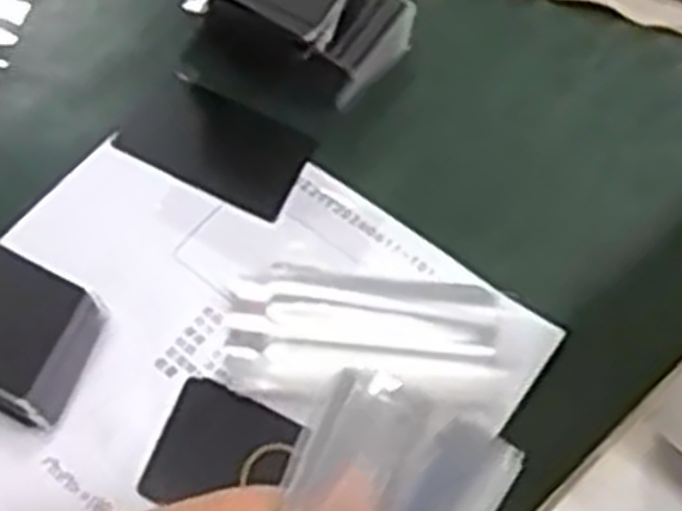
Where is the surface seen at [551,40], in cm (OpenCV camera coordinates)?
(10.6, -11.2, 60.1)

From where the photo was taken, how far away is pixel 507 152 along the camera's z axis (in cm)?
55.3

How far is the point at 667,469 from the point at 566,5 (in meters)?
0.271

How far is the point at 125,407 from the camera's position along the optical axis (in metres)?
0.446

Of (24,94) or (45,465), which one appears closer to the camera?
(45,465)

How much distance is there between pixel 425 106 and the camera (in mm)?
556

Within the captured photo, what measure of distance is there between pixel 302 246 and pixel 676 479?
0.551 feet

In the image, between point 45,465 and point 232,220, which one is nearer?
point 45,465

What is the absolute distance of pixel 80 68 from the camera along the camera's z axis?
51.7cm

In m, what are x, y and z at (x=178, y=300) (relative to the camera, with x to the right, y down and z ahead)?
(-0.069, 0.019, 0.475)

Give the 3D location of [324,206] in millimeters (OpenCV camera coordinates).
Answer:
(-8, -22, 516)

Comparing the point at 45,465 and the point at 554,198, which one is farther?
the point at 554,198

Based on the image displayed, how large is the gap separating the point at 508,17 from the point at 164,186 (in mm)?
213

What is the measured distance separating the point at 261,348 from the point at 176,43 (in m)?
0.164

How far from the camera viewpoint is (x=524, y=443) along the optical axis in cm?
48.4

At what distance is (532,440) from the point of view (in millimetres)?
486

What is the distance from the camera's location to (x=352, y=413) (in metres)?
0.335

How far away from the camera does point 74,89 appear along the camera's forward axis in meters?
0.511

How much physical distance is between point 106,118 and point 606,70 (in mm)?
258

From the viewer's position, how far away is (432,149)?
1.780 feet

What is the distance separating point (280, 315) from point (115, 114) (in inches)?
4.82
